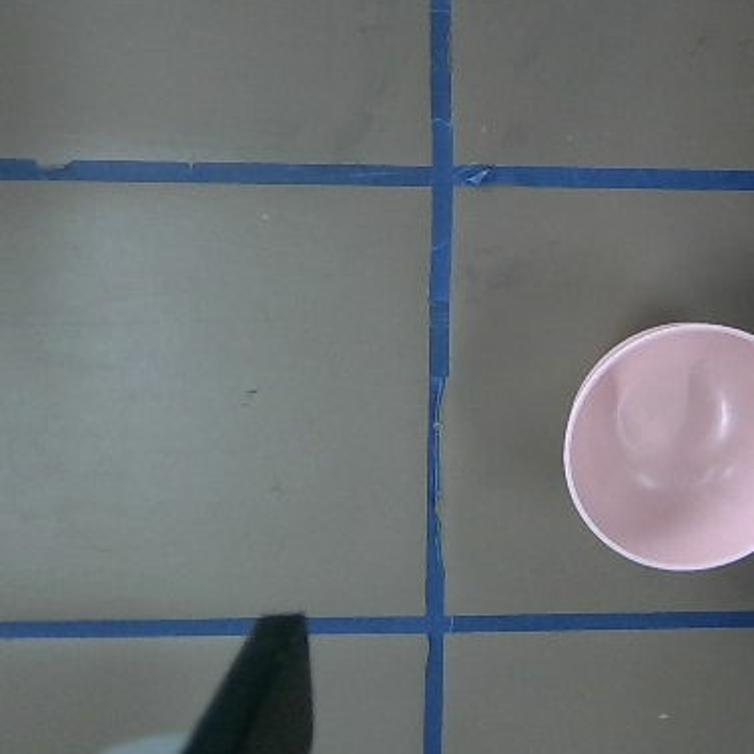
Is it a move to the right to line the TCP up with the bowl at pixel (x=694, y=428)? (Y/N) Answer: Y
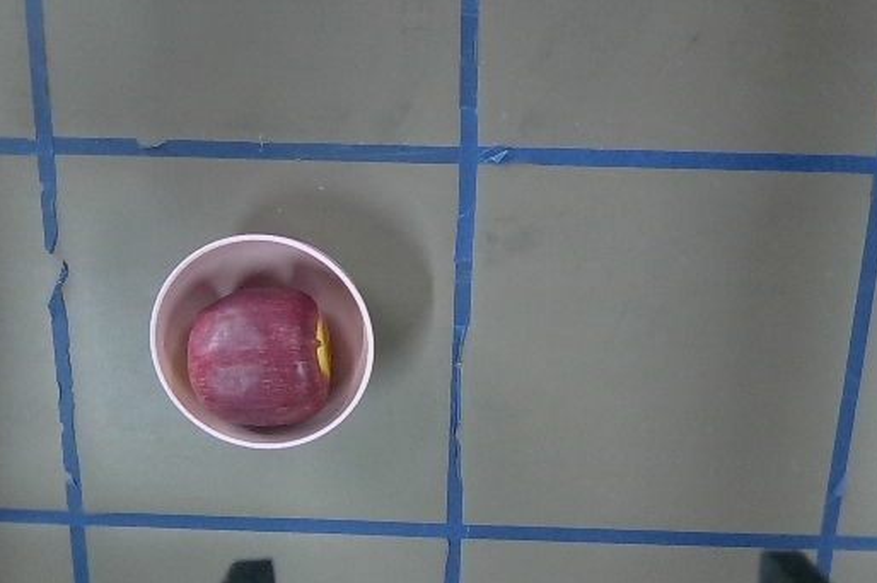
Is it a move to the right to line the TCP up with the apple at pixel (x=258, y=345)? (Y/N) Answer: N
